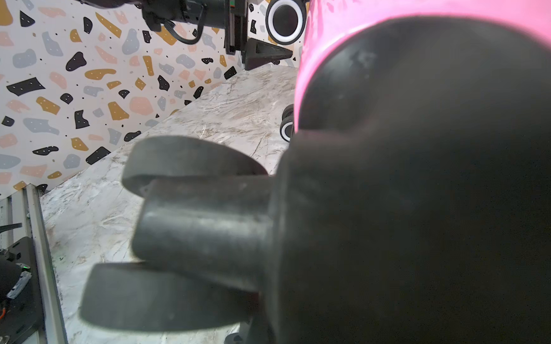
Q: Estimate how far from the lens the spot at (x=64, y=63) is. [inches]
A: About 19.6 in from the camera.
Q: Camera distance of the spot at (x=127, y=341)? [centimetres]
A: Roughly 23.9 cm from the viewpoint.
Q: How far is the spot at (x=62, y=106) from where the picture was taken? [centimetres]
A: The spot at (x=62, y=106) sits about 51.7 cm away.
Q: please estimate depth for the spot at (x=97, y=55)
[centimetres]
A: It's about 53.5 cm away.
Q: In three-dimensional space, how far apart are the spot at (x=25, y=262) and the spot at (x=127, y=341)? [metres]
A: That's roughly 0.254 m.
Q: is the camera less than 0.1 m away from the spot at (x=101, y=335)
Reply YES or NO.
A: NO
